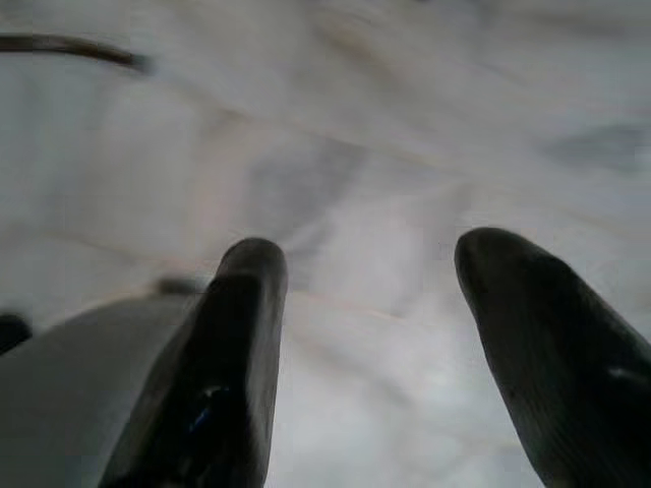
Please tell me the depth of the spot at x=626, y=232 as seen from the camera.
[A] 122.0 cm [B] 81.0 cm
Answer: B
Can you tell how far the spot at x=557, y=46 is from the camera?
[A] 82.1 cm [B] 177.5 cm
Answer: A
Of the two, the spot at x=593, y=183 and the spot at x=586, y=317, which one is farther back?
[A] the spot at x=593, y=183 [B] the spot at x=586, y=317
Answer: A
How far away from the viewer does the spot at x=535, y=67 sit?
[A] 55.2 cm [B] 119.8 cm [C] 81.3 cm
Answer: C
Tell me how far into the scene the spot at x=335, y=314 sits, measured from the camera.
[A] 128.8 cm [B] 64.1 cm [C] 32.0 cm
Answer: B
